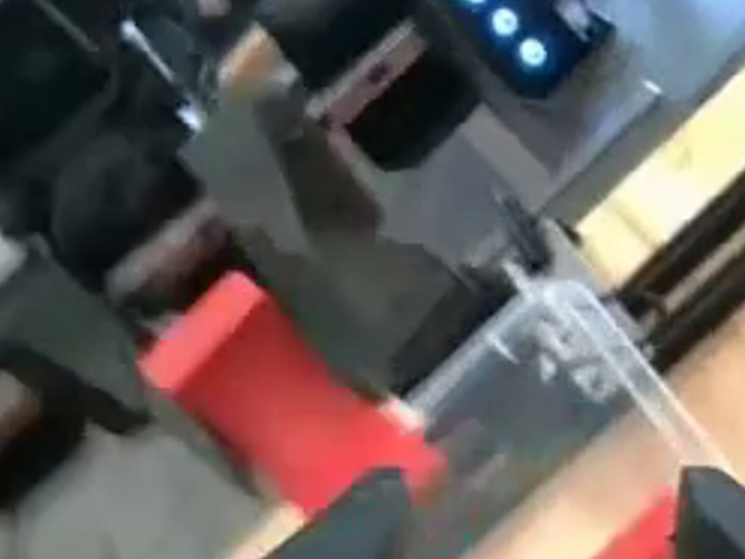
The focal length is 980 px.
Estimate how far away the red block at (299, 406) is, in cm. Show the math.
True size ≈ 2.8 cm
Edges: (249, 461), (331, 372)
Apparent size = sqrt((331 - 249)^2 + (461 - 372)^2) = 121 px
Distance from the camera = focal length * true size / apparent size = 980 * 2.8 / 121 = 22.7 cm
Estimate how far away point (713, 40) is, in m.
2.310
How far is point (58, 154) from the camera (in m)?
0.253
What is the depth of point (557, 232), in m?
0.743
